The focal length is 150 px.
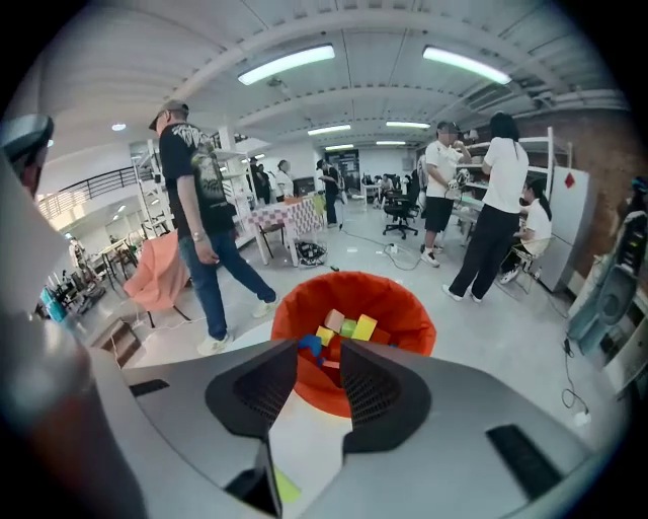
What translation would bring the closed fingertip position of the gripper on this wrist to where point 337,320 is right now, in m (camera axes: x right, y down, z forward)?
(0.035, 0.048, 0.149)

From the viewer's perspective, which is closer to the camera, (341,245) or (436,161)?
(436,161)

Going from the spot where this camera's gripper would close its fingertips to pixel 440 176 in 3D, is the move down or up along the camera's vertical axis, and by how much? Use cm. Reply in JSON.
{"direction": "up", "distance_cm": 93.4}

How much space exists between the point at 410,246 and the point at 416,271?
2.143 ft

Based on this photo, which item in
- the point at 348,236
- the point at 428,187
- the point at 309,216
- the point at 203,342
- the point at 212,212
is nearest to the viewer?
the point at 212,212

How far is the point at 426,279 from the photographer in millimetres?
1455

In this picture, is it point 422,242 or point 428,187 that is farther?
point 422,242

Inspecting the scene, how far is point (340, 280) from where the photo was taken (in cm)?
23.8

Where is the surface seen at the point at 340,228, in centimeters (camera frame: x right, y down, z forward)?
(40.1, -71.1, 311.7)

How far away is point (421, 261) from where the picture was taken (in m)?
1.748

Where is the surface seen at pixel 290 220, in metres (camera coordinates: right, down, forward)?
(-0.346, -0.466, 1.630)

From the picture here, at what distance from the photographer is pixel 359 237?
2584 mm

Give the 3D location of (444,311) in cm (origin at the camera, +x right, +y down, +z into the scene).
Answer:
(106.9, 42.4, 107.4)

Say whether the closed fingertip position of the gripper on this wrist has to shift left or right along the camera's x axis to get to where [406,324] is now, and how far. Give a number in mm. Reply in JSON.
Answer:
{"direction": "right", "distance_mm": 114}

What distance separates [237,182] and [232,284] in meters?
2.294

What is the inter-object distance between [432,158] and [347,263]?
1.523 m

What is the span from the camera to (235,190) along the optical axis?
111.85 inches

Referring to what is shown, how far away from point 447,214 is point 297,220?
1778 mm

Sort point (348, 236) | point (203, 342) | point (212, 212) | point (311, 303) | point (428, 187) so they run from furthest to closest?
point (348, 236), point (428, 187), point (203, 342), point (212, 212), point (311, 303)

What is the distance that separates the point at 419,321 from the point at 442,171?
1.822m

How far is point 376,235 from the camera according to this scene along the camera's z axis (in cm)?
259.3

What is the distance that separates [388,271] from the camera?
166.3 centimetres

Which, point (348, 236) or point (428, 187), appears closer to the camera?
point (428, 187)

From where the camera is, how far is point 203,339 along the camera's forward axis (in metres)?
1.061

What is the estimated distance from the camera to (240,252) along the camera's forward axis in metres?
2.617

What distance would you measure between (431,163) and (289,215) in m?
1.610

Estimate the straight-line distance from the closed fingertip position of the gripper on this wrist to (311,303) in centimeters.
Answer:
12.4
